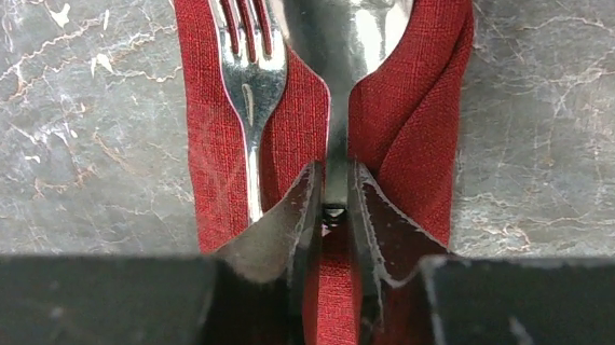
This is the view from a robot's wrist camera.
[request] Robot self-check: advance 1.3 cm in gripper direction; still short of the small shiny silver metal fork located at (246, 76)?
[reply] Yes
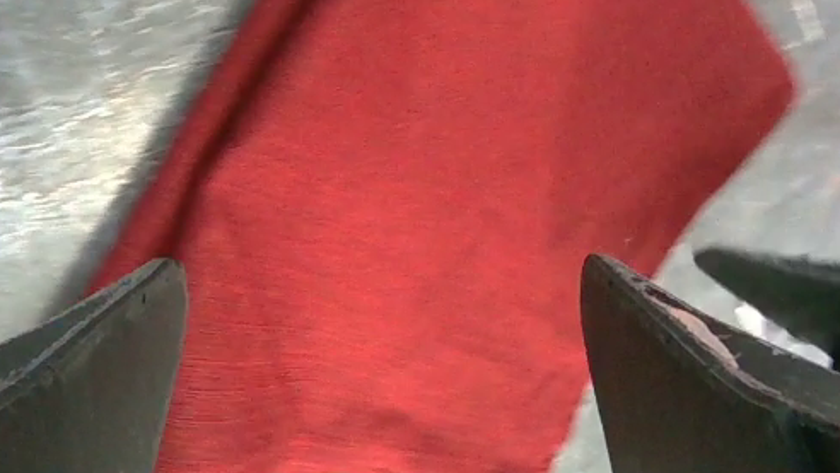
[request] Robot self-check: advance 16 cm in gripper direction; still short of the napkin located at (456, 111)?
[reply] No
